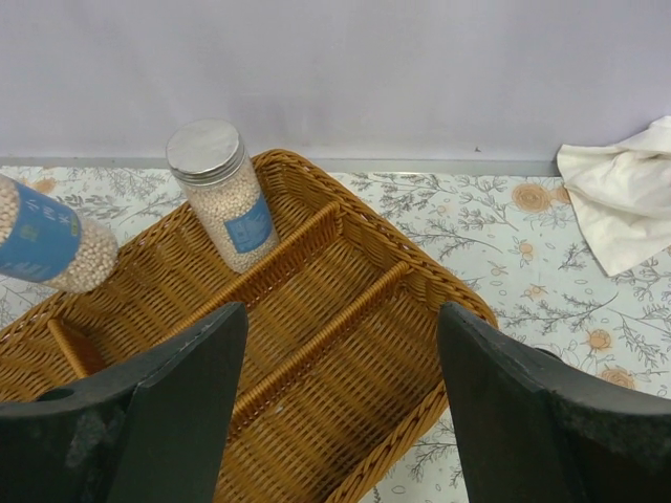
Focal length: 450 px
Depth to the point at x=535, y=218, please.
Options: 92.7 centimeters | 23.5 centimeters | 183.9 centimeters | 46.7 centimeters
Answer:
46.7 centimeters
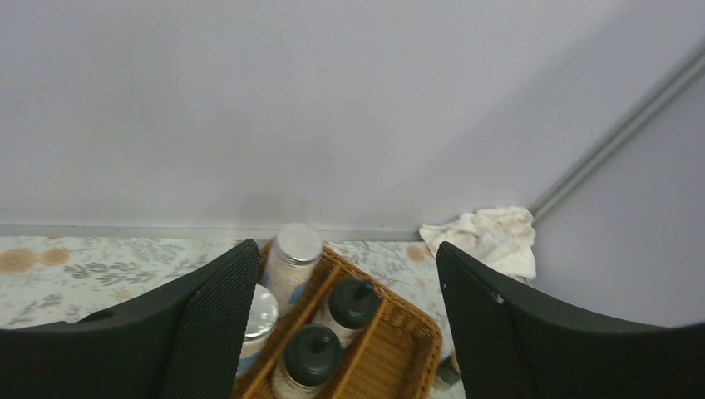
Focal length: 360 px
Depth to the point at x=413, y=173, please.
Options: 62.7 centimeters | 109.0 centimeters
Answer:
62.7 centimeters
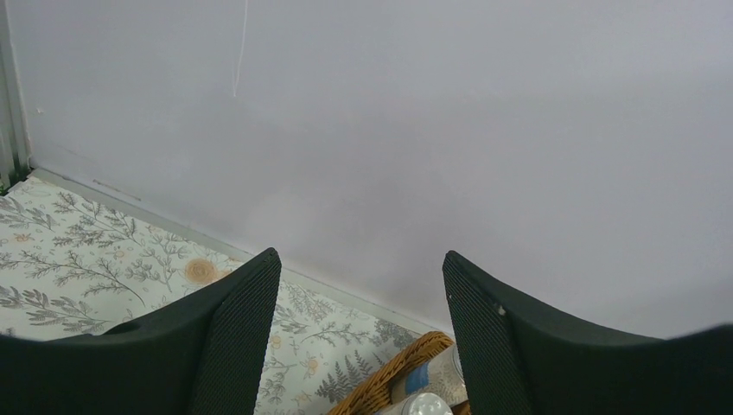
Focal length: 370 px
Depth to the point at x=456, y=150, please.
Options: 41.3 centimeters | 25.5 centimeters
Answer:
41.3 centimeters
